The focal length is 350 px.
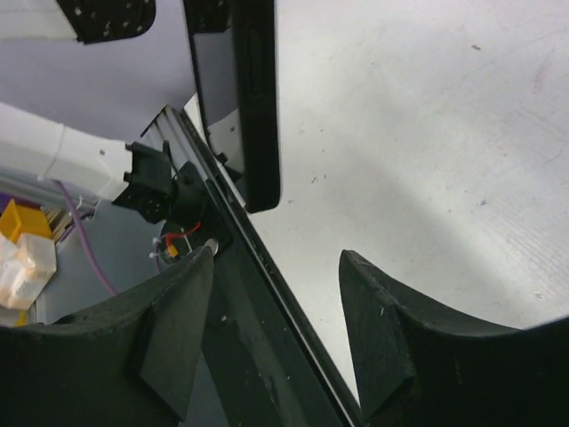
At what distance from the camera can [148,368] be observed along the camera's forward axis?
7.7 cm

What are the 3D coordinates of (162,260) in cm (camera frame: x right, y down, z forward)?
(-20.0, 7.9, 58.0)

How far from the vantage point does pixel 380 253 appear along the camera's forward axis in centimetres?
38.0

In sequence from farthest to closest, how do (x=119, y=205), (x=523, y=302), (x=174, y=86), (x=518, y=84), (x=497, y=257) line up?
(x=174, y=86) → (x=119, y=205) → (x=518, y=84) → (x=497, y=257) → (x=523, y=302)

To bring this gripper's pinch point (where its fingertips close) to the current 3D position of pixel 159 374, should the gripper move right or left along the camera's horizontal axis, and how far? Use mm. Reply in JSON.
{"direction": "left", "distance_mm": 27}

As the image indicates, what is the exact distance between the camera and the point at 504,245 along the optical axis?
315mm

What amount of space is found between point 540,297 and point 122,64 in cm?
71.1

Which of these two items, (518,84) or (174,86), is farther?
(174,86)

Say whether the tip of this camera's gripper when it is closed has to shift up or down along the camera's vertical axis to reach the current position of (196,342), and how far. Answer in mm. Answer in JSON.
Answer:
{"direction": "down", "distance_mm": 26}

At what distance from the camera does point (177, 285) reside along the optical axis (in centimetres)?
9.9

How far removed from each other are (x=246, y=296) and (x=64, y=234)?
0.587 meters

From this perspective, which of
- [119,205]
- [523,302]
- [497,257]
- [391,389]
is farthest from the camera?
[119,205]

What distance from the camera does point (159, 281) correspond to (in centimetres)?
10.2

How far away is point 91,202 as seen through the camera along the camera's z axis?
774 millimetres

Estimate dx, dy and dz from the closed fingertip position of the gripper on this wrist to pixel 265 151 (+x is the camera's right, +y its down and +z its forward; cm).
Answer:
(-0.2, -3.7, -4.2)

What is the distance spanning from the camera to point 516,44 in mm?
364

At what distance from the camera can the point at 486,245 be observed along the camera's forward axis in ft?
1.058

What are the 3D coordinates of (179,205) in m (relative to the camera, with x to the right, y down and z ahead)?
(-0.153, -0.011, 0.517)

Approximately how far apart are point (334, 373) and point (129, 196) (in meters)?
0.329

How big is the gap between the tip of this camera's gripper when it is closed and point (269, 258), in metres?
0.320

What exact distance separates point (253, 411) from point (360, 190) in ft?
0.944

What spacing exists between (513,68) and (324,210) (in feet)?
0.825

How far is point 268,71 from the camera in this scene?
0.093 metres

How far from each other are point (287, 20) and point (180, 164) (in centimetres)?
31.6

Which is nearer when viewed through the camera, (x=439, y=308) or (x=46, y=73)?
(x=439, y=308)

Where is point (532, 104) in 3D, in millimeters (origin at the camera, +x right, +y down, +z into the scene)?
(244, -105, 337)

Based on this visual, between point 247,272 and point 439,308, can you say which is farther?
point 247,272
